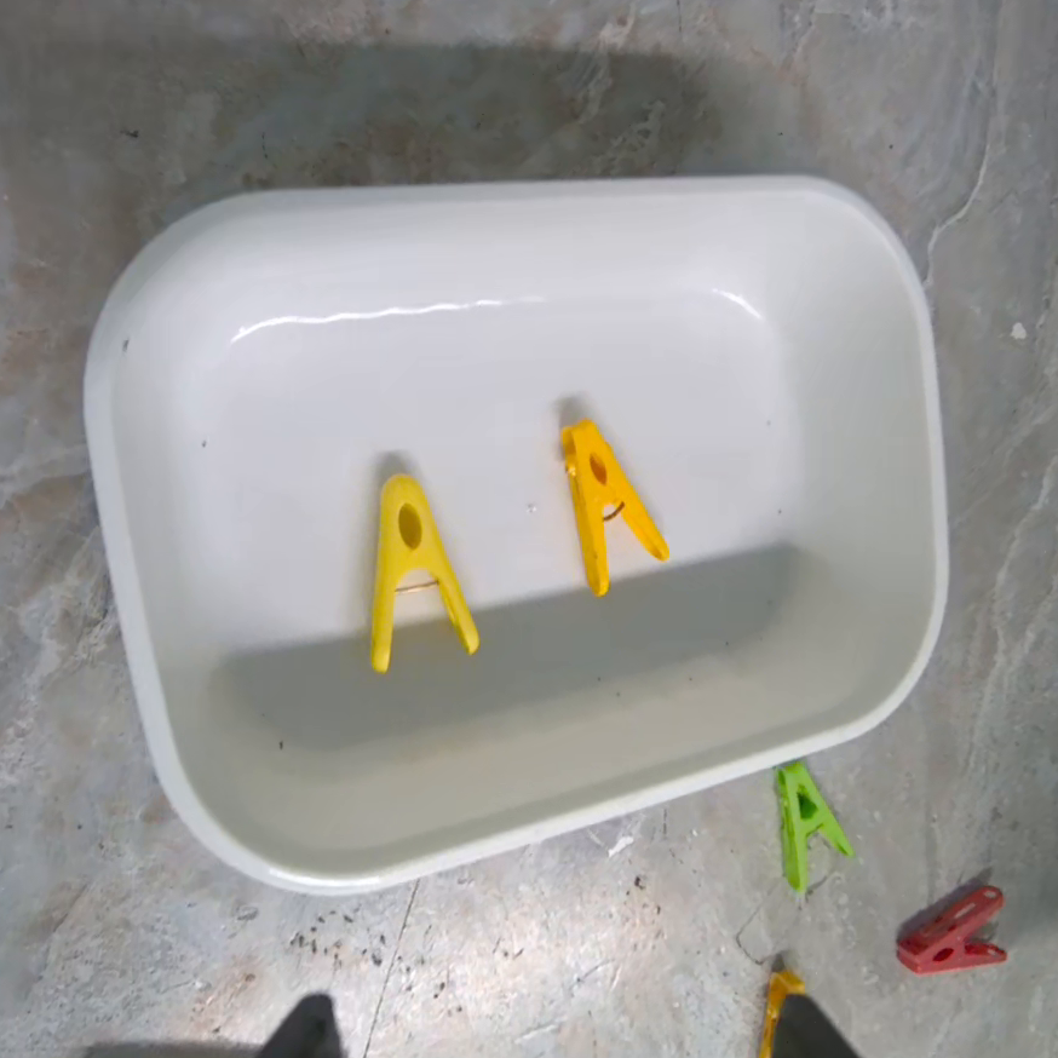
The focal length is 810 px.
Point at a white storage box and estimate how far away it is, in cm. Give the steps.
Position in the image: (529, 228)
Endpoints: (109, 568), (944, 461)
Span in the image = √((944 - 109)² + (568 - 461)²) = 842 px
Physical span ≈ 24.8 cm
Depth = focal length × physical span / span in the image = 810 × 24.8 / 842 = 23.9 cm
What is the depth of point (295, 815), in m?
0.228
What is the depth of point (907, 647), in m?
0.275
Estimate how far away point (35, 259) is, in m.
0.233
